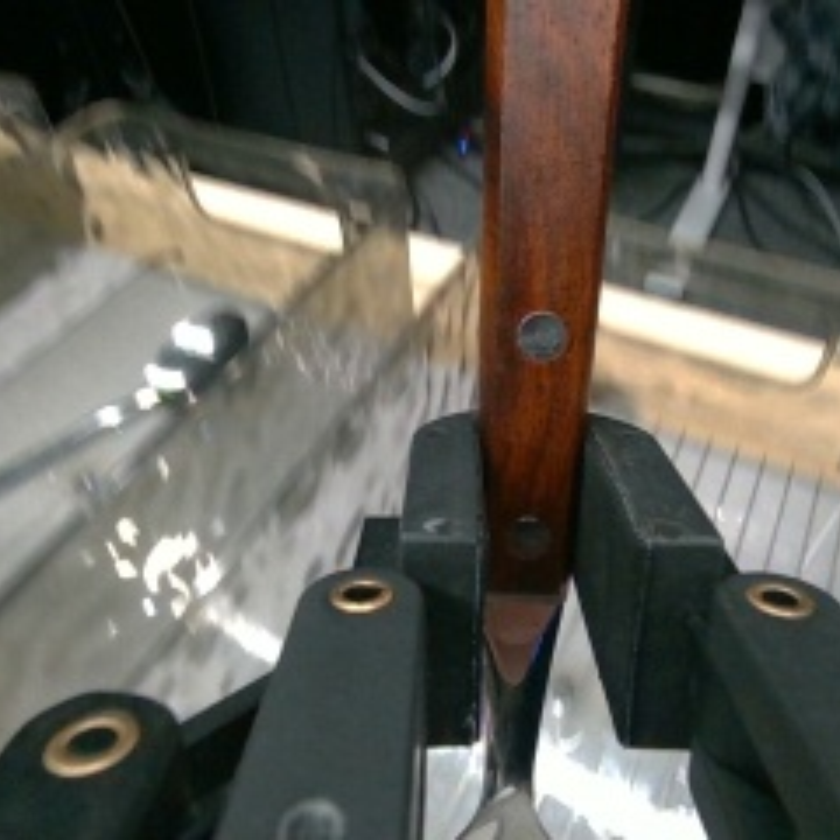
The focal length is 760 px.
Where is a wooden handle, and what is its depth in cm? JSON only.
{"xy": [558, 40], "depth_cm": 7.3}
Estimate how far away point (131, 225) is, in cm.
35.9
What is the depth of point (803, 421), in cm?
27.2
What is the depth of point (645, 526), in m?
0.073
